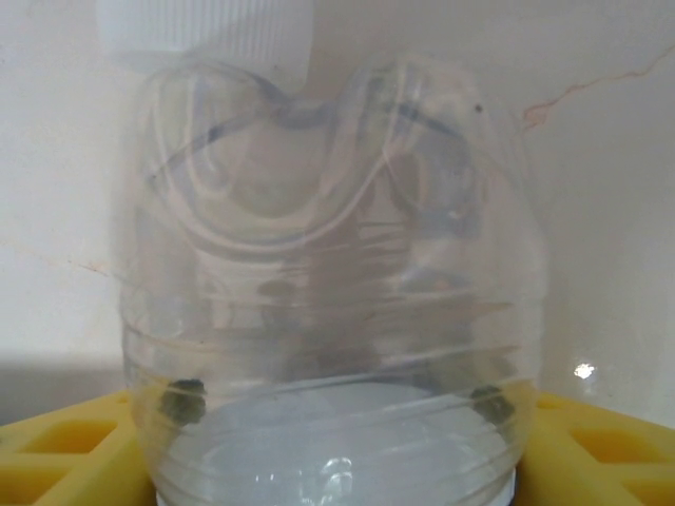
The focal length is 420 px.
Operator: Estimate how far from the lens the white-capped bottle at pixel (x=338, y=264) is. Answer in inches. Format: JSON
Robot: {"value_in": 3.8}
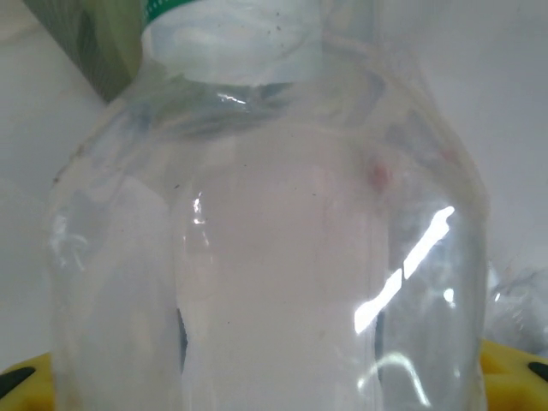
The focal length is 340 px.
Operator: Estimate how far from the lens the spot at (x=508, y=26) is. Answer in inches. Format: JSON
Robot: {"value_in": 15.0}
